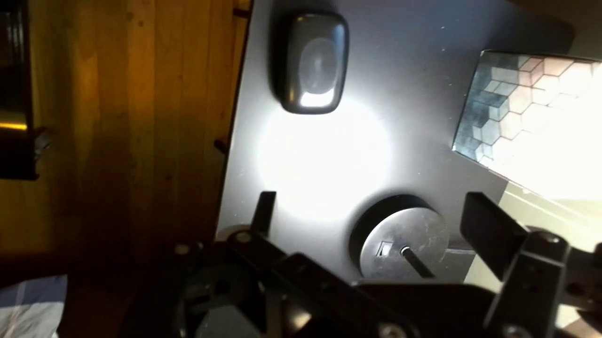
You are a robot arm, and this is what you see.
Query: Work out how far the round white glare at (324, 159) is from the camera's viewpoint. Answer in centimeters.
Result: 36.8
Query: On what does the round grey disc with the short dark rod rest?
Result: On the dark, flat surface
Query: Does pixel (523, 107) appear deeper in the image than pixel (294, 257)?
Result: yes
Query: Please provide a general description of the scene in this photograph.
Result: The photograph looks down on a dark, flat surface with several objects on it and a strong patch of light near its centre. A wooden floor is visible to the left, and a patterned item lies to the right. Black mechanical parts, apparently belonging to a gripper, extend across the bottom of the view.
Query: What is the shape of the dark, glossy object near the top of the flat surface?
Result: It is an elongated rectangle with rounded corners.
